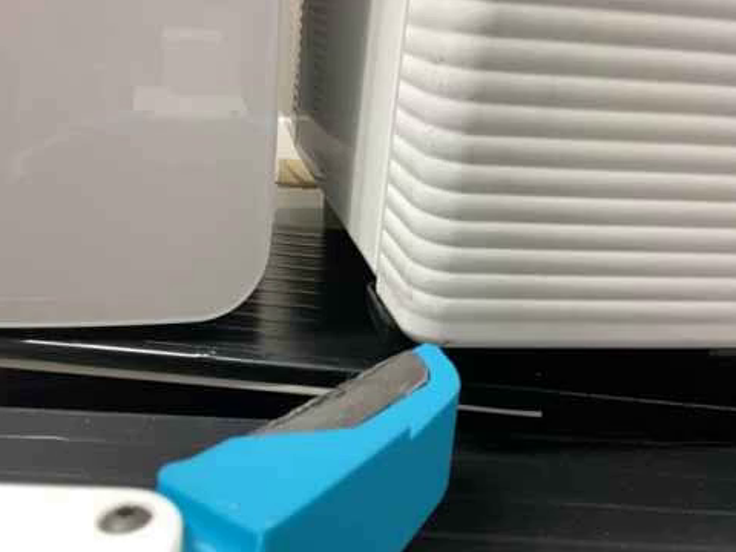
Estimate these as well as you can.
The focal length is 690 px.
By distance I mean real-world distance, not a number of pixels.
The distance separating point 227,460 and point 436,59 is roughly fifteen centimetres.
The distance separating point 641,200 and point 362,548 is roughly seventeen centimetres.
The distance separating point 433,336 and point 62,2 is roughly sixteen centimetres.
The camera's distance to point 362,548 comes out to ten centimetres.
Comparing how far point 227,460 and point 34,111 are from the camera, the farther is point 34,111.
Seen from the camera, point 433,336 lies at a depth of twenty-four centimetres.
Point 641,200 has a depth from the camera of twenty-three centimetres.
